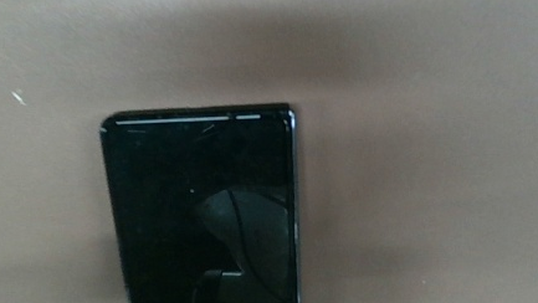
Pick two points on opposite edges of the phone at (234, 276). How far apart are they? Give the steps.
Physical size ≈ 7.0 cm
Edges: (125, 280), (297, 275)
Apparent size = √((297 − 125)² + (280 − 275)²) = 172 px
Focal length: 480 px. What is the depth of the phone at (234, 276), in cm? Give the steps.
Depth = focal length × physical size / apparent size = 480 × 7.0 / 172 = 19.5 cm
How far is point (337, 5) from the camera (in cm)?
16.9
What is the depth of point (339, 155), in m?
0.188
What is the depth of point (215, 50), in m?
0.174
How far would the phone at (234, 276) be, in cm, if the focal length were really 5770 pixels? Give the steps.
Depth = focal length × physical size / apparent size = 5770 × 7.0 / 172 = 234.8 cm
